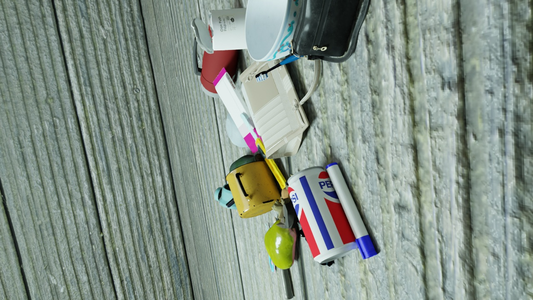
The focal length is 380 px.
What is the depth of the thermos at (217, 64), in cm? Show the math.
Edge pixels: (194, 39), (217, 97)
Physical span across the line of sight ≈ 14.7 cm
Span in the image = √((217 − 194)² + (97 − 39)²) = 62 px
Distance from the camera = focal length × physical span / span in the image = 380 × 14.7 / 62 = 90.1 cm
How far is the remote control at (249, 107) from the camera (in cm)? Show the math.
Edge pixels: (241, 83), (260, 136)
Physical span across the line of sight ≈ 12.1 cm
Span in the image = √((260 − 241)² + (136 − 83)²) = 56 px
Distance from the camera = focal length × physical span / span in the image = 380 × 12.1 / 56 = 82.1 cm
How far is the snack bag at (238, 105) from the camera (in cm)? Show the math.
Edge pixels: (217, 75), (258, 150)
Physical span across the line of sight ≈ 19.5 cm
Span in the image = √((258 − 217)² + (150 − 75)²) = 85 px
Distance from the camera = focal length × physical span / span in the image = 380 × 19.5 / 85 = 87.2 cm
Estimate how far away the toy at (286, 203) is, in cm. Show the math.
Edge pixels: (286, 182), (290, 228)
Physical span across the line of sight ≈ 8.5 cm
Span in the image = √((290 − 286)² + (228 − 182)²) = 46 px
Distance from the camera = focal length × physical span / span in the image = 380 × 8.5 / 46 = 70.2 cm
